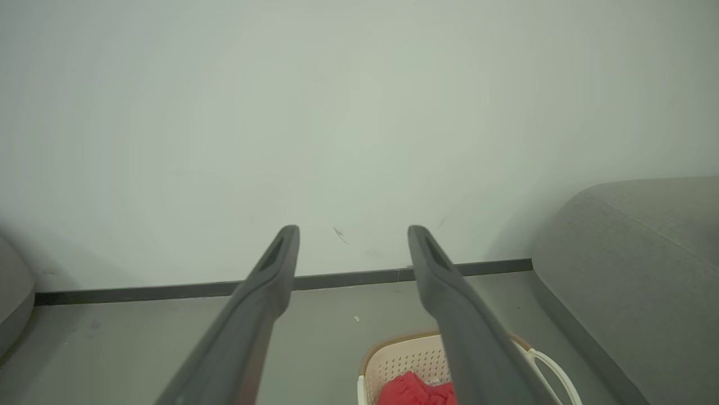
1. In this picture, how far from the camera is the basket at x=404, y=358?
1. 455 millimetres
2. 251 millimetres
1.
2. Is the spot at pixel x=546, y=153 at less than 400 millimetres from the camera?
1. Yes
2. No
2.
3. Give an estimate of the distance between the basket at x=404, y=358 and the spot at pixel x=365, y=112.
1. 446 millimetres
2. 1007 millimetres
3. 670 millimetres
1.
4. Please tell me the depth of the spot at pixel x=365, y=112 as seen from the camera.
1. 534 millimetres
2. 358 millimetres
1.
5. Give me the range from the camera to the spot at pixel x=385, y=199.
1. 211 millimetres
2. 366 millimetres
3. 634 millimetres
3.
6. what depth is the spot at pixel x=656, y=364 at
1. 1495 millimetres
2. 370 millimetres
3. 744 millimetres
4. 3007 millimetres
2.
